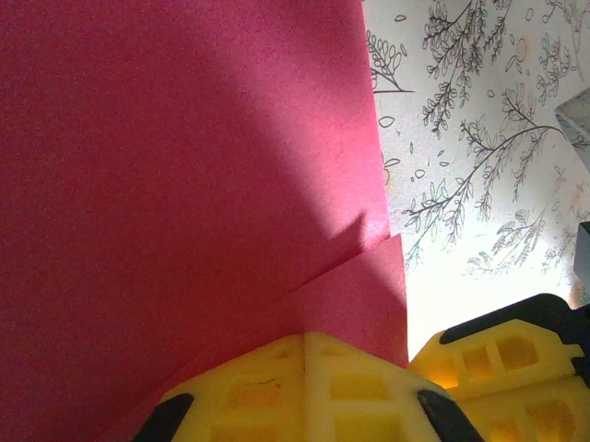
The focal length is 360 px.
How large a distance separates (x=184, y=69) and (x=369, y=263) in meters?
0.067

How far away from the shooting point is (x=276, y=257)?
81 millimetres

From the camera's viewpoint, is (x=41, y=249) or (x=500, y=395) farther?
(x=500, y=395)

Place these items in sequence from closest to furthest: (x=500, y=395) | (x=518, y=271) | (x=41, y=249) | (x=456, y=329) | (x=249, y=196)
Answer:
(x=41, y=249), (x=249, y=196), (x=500, y=395), (x=456, y=329), (x=518, y=271)

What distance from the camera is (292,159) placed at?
3.11 inches

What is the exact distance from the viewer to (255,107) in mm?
71

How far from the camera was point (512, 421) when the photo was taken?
0.092 metres

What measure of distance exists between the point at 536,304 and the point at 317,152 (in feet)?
0.277

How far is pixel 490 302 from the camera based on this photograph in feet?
0.551

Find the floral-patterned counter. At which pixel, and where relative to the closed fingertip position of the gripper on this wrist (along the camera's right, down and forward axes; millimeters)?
[479, 138], offset (67, -66, 41)

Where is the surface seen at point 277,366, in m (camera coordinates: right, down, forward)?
(-0.004, 0.030, 0.074)

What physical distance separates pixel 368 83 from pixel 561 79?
14.3cm

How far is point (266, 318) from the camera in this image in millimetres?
81

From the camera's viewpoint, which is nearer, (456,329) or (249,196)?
(249,196)

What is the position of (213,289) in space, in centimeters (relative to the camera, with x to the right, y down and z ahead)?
(-1.7, 1.4, 7.2)

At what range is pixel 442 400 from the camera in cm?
6.0

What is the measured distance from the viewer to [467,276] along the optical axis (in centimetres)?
14.8

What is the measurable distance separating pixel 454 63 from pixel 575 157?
0.470 ft
